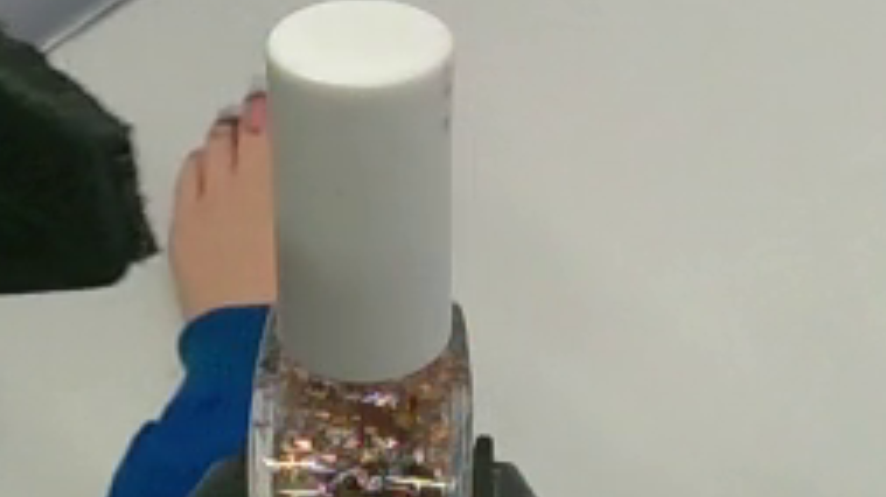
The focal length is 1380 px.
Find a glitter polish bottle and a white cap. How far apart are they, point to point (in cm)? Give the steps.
Glitter polish bottle: pixel (362, 414), depth ≈ 12.2 cm
White cap: pixel (355, 64), depth ≈ 10.6 cm
Difference across the image ≈ 2.8 cm
Depth difference = 12.2 − 10.6 = 1.6 cm
Total distance = √(difference across the image² + depth difference²) = √(2.8² + 1.6²) = 3.2 cm
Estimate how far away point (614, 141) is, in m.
0.58
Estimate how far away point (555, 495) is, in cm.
48.7
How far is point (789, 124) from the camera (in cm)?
56.4
